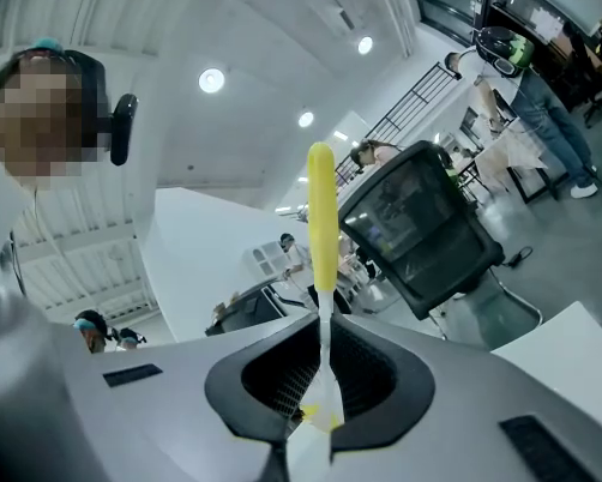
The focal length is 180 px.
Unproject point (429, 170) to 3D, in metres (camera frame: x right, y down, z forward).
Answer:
(0.472, -0.257, 0.537)

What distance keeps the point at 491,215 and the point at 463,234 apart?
2.057m

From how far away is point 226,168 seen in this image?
5.681 m

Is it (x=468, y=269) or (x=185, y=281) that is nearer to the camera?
(x=468, y=269)

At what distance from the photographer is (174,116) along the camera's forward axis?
3.522 metres

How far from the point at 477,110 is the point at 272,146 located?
6559 mm

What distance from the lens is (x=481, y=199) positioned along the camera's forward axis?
2201 mm

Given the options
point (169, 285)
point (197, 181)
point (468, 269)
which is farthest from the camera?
point (197, 181)

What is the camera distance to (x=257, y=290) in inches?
61.16

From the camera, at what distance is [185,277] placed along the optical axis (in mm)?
2339

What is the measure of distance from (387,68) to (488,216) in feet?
18.472

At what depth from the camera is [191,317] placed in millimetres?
2015

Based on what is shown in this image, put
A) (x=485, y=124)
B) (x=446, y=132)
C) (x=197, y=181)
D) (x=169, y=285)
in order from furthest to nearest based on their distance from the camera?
(x=197, y=181) → (x=446, y=132) → (x=485, y=124) → (x=169, y=285)

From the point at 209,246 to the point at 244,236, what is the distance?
0.701 metres

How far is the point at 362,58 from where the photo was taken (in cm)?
371.1

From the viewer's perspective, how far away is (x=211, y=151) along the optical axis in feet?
16.165

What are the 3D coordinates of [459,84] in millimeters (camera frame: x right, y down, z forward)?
(4189, -4273, 2739)

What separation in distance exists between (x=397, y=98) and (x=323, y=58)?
2.538m

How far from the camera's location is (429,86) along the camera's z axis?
3.330m

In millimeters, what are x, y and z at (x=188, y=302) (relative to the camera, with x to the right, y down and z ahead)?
(-1417, 781, 2131)

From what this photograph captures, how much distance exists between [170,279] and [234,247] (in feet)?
3.975

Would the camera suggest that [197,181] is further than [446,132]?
Yes

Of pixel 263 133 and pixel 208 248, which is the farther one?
pixel 263 133
